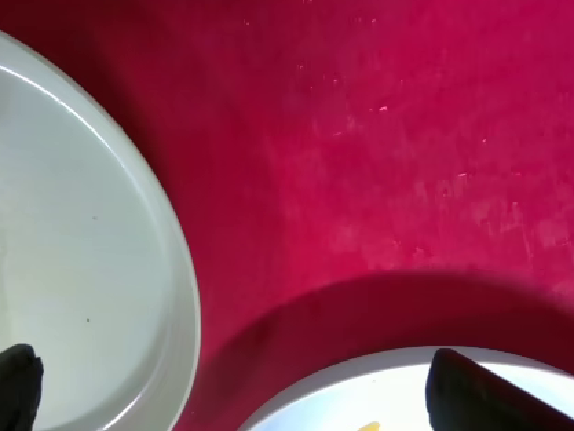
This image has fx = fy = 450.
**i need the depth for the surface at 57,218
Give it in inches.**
approximately 5.7 inches

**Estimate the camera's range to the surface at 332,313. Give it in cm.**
approximately 16.5 centimetres

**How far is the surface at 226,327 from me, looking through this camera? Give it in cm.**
approximately 16.4 centimetres

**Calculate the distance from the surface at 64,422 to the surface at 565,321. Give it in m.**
approximately 0.195 metres

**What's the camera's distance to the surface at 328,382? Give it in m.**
approximately 0.158 metres

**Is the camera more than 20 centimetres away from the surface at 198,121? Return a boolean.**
false

